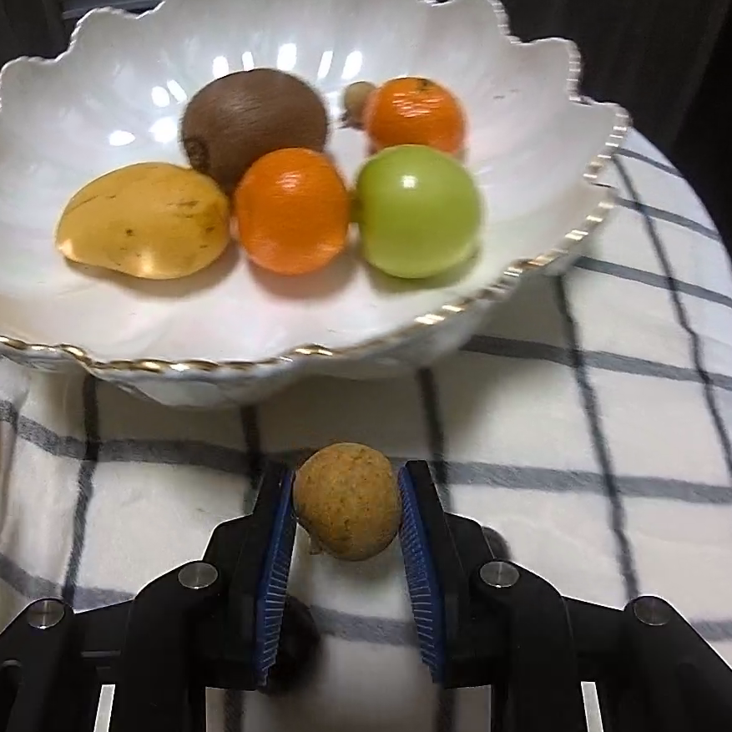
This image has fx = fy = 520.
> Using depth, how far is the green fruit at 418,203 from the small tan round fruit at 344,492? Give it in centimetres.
10.1
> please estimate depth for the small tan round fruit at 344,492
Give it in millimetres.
104
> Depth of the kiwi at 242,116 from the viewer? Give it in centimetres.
18.5
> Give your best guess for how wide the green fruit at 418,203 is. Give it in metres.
0.043
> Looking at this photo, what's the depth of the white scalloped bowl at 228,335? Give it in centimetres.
18.1
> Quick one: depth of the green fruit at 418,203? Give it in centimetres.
16.4
